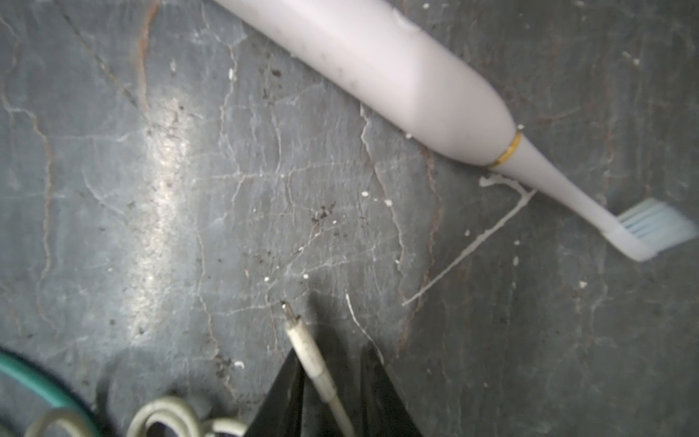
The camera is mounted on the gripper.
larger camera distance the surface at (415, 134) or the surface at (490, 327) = The surface at (490, 327).
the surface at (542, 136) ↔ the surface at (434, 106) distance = 0.059 m.
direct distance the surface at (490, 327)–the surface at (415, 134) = 0.083 m.
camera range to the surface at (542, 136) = 0.097 m.
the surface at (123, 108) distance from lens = 0.080 m.
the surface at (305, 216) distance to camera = 0.090 m.
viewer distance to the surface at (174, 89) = 0.081 m.
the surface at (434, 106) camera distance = 0.071 m.
